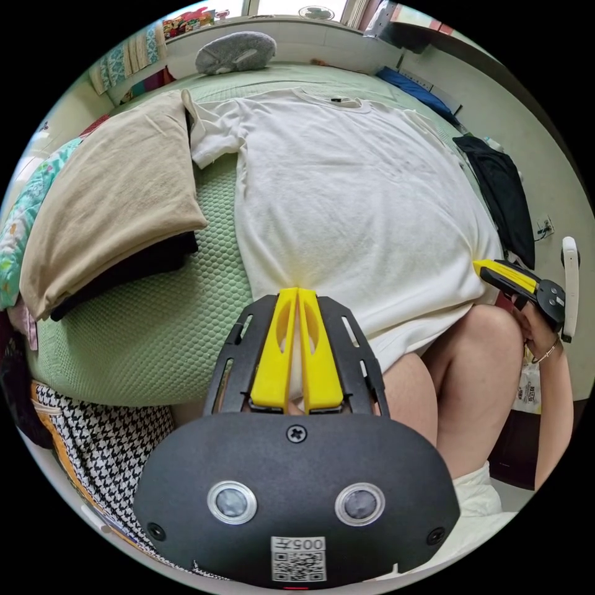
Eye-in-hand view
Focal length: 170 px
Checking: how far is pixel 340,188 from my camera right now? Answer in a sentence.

The camera sees pixel 340,188 at a depth of 19.5 centimeters.

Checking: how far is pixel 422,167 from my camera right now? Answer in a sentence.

The camera sees pixel 422,167 at a depth of 22.4 centimeters.

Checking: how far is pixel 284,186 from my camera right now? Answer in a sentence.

The camera sees pixel 284,186 at a depth of 18.7 centimeters.

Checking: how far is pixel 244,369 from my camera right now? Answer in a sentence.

The camera sees pixel 244,369 at a depth of 7.1 centimeters.

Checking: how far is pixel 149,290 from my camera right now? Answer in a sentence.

The camera sees pixel 149,290 at a depth of 15.8 centimeters.

